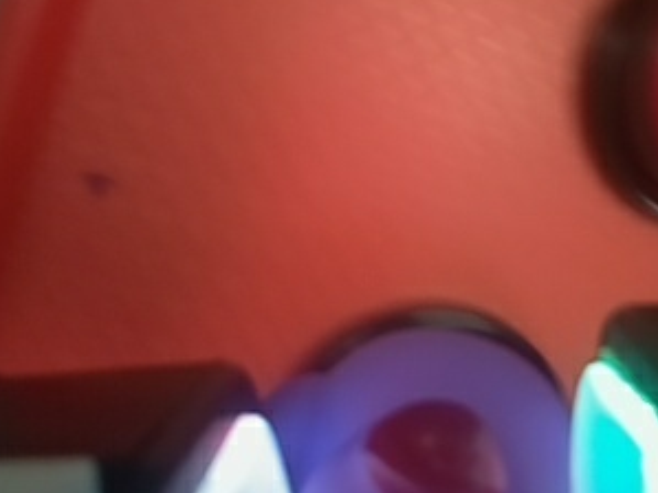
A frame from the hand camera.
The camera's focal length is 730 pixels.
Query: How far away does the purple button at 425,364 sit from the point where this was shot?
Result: 182mm
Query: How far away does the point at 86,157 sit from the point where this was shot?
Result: 191mm
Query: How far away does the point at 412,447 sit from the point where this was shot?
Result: 173mm
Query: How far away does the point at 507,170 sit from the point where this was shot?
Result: 202mm
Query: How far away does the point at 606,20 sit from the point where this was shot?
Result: 191mm
